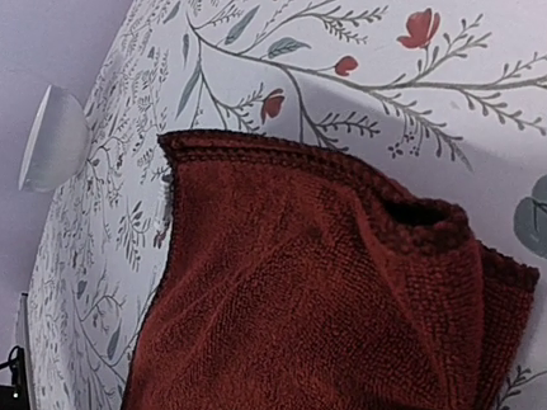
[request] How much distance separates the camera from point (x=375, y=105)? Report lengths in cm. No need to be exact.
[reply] 14
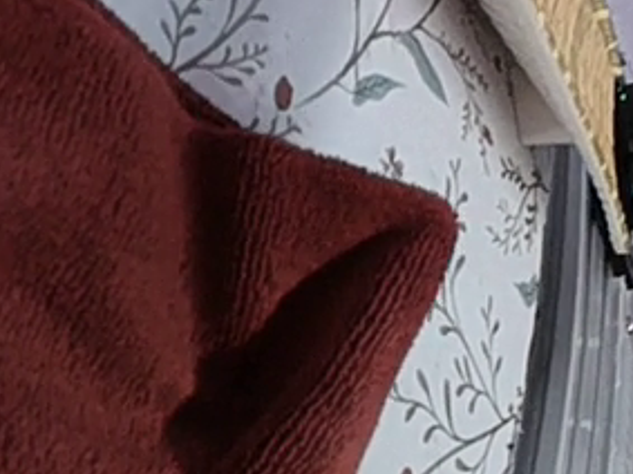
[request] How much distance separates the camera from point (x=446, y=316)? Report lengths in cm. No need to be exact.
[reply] 20
